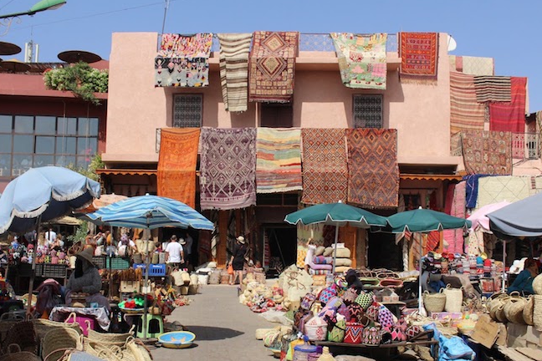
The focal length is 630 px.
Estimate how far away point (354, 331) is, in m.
7.734
